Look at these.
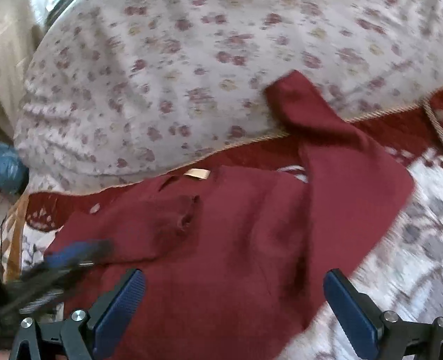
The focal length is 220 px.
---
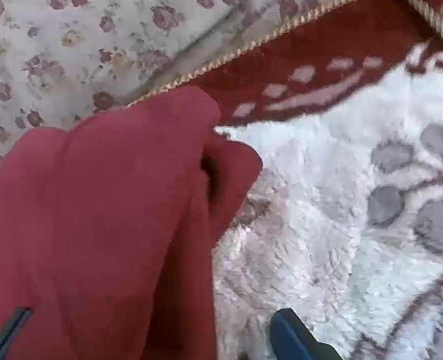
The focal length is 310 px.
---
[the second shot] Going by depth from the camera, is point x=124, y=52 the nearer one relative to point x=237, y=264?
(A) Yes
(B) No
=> B
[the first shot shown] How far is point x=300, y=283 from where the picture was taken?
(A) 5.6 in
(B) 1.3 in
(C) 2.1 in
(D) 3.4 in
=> A
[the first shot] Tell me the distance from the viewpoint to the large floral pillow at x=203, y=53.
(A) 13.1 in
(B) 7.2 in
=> A
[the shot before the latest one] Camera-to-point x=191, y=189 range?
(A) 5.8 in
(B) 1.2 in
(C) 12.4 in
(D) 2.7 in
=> C
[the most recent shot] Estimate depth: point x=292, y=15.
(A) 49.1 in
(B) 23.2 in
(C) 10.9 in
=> C
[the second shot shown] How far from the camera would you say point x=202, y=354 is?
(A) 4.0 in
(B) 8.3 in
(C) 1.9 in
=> A
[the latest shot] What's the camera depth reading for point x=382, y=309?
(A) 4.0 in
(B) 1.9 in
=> A
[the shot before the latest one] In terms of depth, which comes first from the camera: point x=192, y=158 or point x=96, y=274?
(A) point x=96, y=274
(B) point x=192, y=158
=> A
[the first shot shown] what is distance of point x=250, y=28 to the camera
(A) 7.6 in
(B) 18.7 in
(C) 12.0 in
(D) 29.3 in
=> C
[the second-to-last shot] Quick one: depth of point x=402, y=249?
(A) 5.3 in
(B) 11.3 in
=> A
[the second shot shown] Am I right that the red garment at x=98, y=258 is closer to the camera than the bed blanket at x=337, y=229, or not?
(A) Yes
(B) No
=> A
